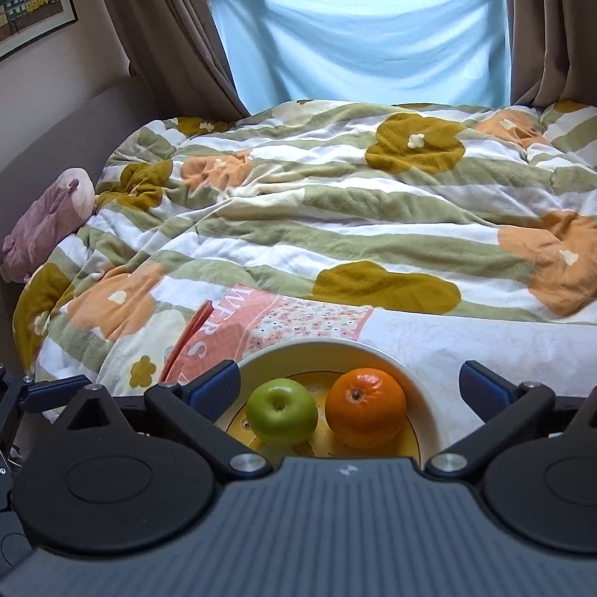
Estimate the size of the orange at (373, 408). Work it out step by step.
Real size ≈ 5.7 cm
Opposite edges: (324, 408), (406, 408)
Size in the image = 406 - 324 = 82 px
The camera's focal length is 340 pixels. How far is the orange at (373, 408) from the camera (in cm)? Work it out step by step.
Distance = focal length × real size / size in the image = 340 × 5.7 / 82 = 23.6 cm
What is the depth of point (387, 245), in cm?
64.3
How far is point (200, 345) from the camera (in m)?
0.330
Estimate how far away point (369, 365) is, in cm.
26.4
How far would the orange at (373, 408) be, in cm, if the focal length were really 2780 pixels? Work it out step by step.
Distance = focal length × real size / size in the image = 2780 × 5.7 / 82 = 193.2 cm
